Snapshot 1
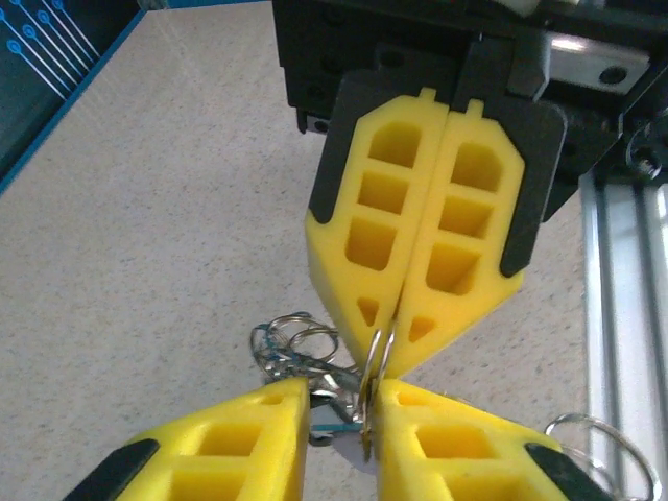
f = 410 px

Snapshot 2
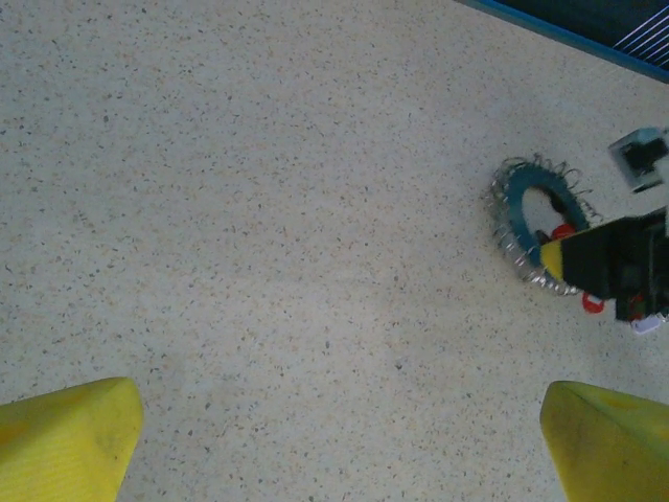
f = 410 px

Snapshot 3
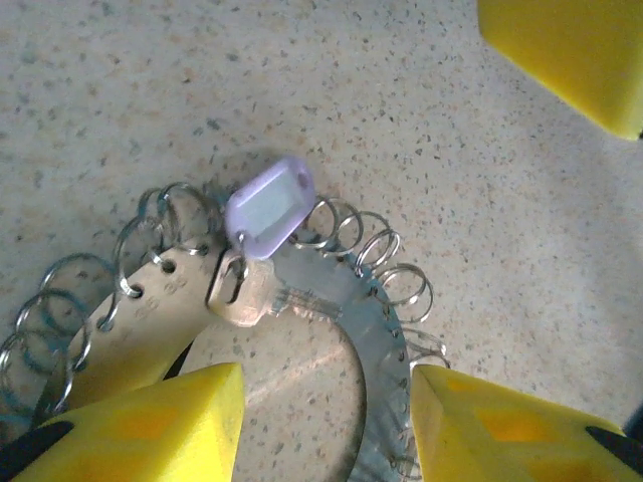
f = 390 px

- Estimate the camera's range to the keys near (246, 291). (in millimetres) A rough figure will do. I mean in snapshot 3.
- 131 millimetres.
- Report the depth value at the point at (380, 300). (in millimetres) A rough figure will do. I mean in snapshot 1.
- 90 millimetres.
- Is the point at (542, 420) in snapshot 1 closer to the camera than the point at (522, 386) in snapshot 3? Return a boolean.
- False
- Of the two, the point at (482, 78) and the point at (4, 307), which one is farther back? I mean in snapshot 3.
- The point at (482, 78).
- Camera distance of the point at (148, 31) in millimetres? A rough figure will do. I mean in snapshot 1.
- 707 millimetres.
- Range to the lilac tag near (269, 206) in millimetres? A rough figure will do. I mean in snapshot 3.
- 126 millimetres.
